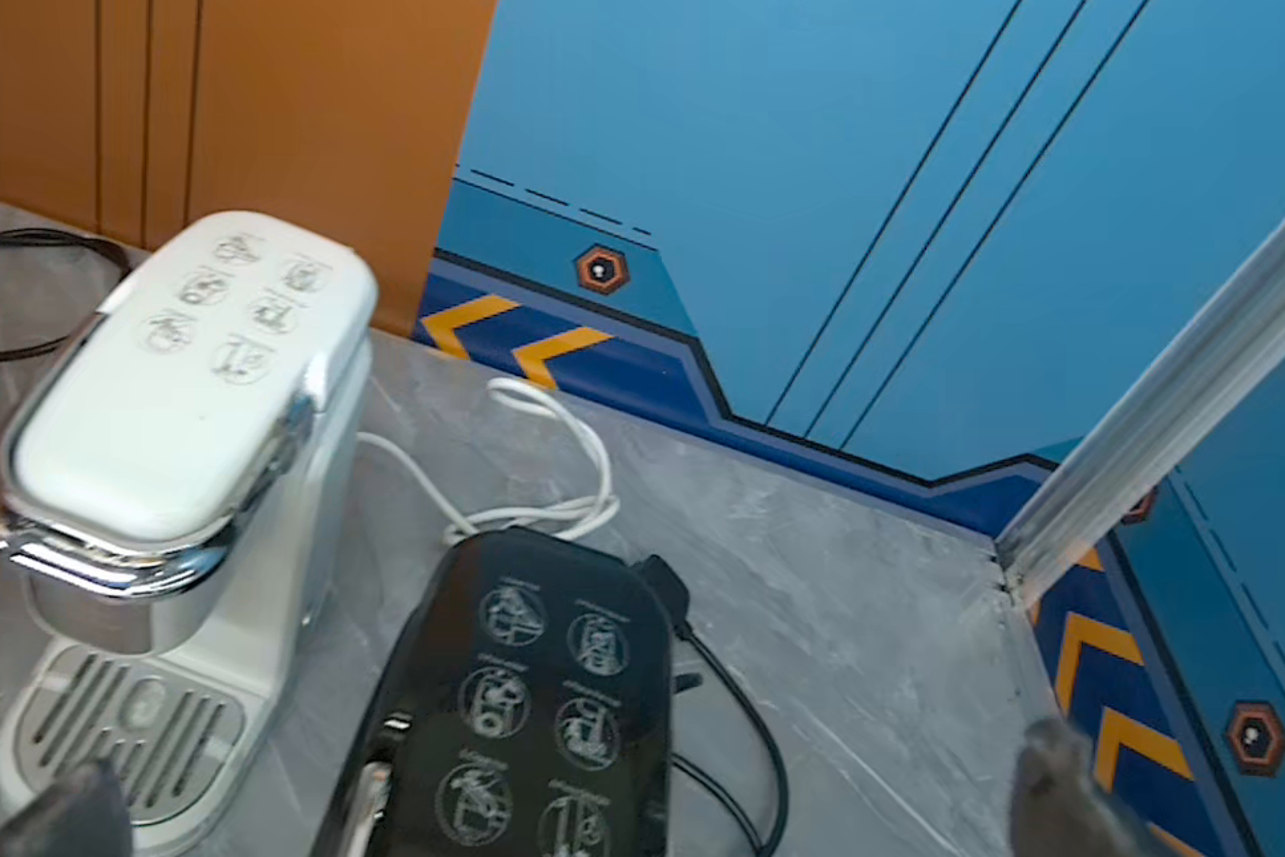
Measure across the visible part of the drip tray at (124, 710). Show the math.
True size ≈ 10.4 cm
Edge pixels: (27, 702), (224, 768)
Apparent size = √((224 - 27)² + (768 - 702)²) = 208 px
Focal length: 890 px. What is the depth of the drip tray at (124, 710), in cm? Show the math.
Depth = focal length × true size / apparent size = 890 × 10.4 / 208 = 44.5 cm
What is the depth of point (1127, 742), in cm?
68.0
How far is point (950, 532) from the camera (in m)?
0.82
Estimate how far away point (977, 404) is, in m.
0.78
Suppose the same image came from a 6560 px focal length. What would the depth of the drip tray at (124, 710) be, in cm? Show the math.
Depth = focal length × true size / apparent size = 6560 × 10.4 / 208 = 328.0 cm
